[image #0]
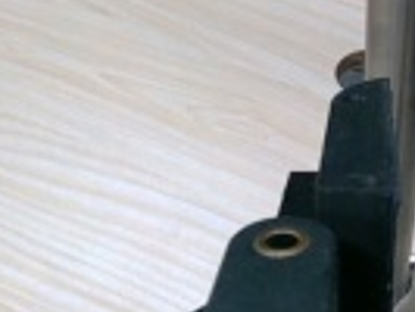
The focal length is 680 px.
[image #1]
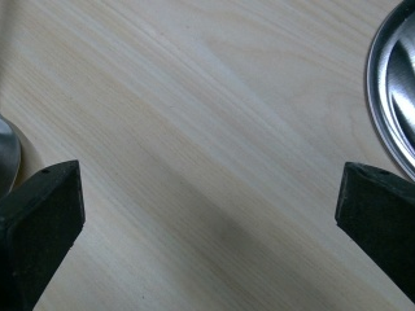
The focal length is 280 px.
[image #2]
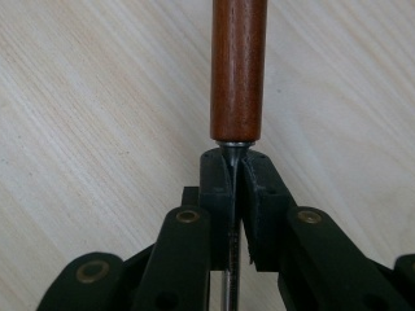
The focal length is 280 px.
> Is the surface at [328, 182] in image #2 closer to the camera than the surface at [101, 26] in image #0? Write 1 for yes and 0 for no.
1
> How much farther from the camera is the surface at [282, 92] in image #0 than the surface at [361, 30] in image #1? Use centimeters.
30.5 cm
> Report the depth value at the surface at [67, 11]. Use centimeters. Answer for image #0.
55.8 cm
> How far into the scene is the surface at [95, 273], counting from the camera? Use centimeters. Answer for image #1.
14.1 cm
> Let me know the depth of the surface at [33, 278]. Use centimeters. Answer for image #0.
41.2 cm
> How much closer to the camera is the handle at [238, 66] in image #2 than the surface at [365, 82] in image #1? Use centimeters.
7.7 cm
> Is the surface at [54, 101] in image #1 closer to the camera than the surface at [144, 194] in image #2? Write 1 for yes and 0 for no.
0
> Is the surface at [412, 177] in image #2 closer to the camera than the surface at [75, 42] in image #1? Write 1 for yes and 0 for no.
1
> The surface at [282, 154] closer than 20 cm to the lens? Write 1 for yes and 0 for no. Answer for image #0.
0
